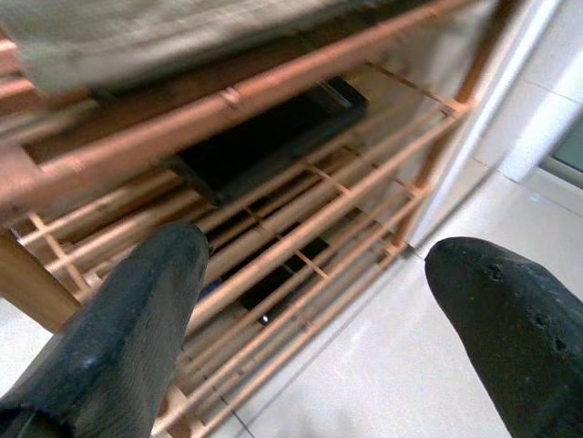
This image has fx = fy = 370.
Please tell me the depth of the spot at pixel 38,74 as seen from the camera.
15.2 cm

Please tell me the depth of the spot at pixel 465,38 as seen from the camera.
48.5 cm

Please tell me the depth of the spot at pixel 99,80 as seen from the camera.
16.8 cm

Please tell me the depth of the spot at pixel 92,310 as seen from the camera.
6.1 cm

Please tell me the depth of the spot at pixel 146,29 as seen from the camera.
16.4 cm

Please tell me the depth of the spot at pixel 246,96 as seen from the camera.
21.3 cm

